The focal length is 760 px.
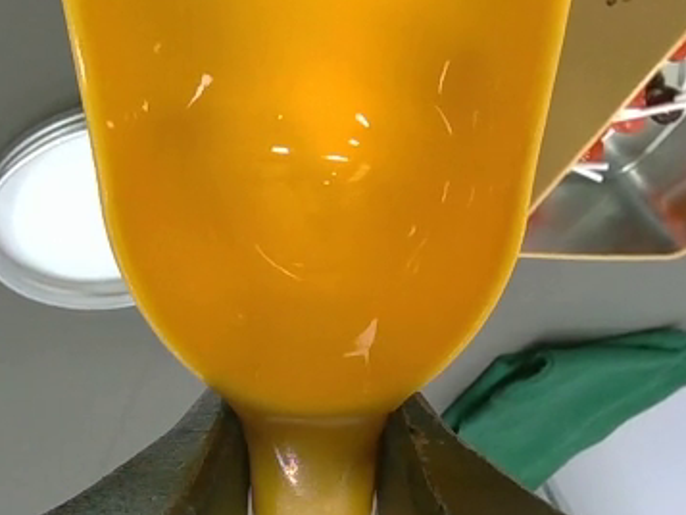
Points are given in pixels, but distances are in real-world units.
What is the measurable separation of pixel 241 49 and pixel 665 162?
10.42 inches

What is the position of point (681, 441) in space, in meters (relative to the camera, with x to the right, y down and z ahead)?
(0.308, 0.167, 0.681)

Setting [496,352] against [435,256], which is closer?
[435,256]

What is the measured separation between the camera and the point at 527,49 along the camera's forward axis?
0.099 meters

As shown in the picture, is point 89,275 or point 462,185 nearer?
point 462,185

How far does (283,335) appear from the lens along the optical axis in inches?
4.33

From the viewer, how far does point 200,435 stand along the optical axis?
10.4 centimetres

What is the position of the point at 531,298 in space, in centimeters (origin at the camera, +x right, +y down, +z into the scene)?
(10.3, 2.3, 41.4)

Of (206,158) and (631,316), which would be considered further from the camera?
(631,316)

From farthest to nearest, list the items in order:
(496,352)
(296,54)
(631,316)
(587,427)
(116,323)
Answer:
(587,427)
(631,316)
(496,352)
(116,323)
(296,54)

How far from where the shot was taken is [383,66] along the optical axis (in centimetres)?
9.9

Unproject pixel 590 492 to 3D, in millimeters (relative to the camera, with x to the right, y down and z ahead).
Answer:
(254, 241, 764)

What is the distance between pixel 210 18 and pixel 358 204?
0.031m

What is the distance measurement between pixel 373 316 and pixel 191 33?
4.6 centimetres

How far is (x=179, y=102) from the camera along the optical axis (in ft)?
0.324

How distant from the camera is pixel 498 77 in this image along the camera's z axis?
0.101 metres

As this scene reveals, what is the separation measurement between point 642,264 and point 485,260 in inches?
14.18

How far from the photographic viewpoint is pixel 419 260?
110 mm

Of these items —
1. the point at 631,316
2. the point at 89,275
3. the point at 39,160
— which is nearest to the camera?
the point at 39,160

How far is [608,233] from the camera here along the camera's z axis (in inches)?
11.86

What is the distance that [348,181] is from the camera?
10.4cm

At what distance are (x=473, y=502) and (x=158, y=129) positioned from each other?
61 millimetres

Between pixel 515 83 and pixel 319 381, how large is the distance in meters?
0.050
